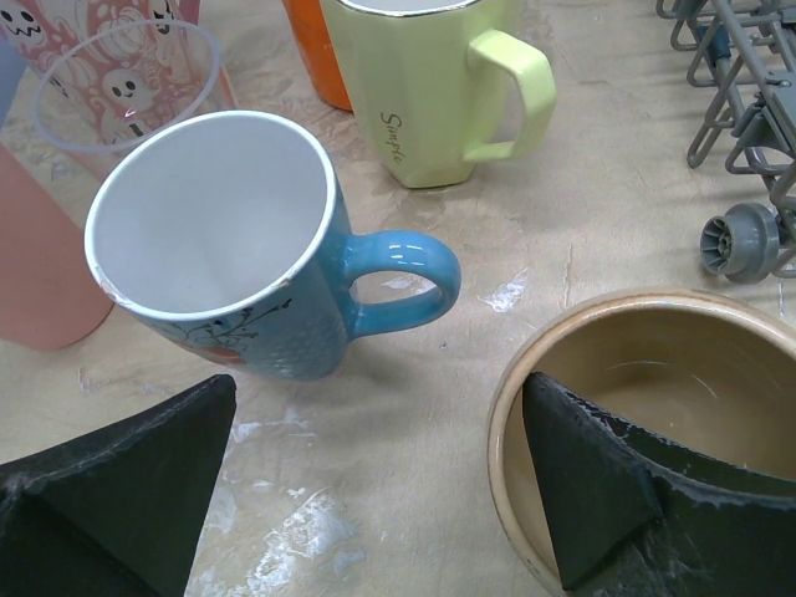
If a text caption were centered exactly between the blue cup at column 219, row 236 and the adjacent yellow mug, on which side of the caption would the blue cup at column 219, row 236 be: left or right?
left
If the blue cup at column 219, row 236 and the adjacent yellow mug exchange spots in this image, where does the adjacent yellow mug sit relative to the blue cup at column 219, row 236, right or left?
left
